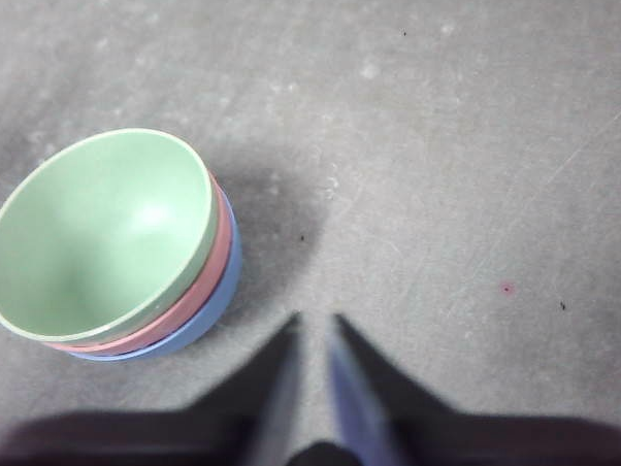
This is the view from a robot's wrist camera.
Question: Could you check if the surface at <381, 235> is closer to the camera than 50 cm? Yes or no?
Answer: yes

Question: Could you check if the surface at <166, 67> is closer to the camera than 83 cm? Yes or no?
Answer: yes

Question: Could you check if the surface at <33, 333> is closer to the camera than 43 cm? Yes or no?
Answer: yes

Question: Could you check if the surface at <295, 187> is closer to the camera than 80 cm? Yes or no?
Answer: yes

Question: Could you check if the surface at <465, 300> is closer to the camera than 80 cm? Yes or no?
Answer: yes

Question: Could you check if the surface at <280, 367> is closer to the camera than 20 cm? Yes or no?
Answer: yes

